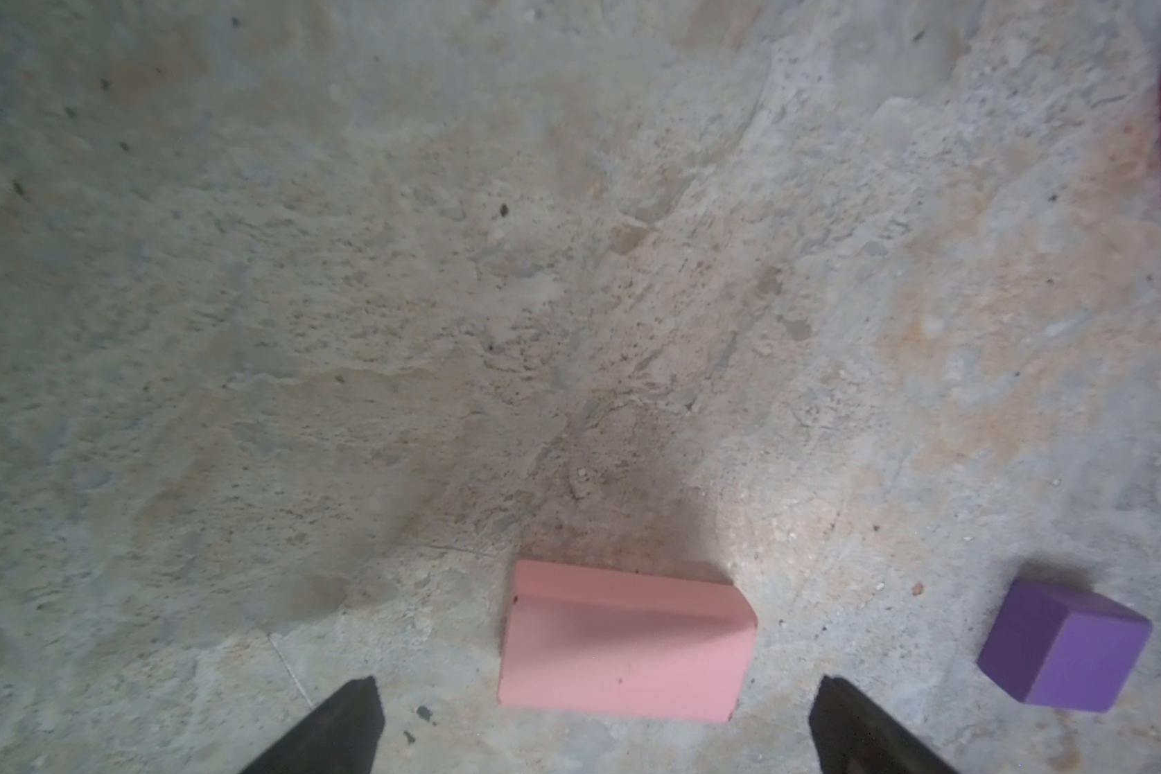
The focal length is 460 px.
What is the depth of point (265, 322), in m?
0.098
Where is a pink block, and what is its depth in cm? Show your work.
Location: (631, 644)
Edge pixels: (506, 631), (748, 661)
Apparent span = sqrt((748 - 506)**2 + (661 - 631)**2) = 244 px
True span ~ 6.0 cm
Distance from the camera = focal length * true span / apparent span = 460 * 6.0 / 244 = 11.3 cm
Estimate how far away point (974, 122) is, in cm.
10.4
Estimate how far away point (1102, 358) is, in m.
0.122
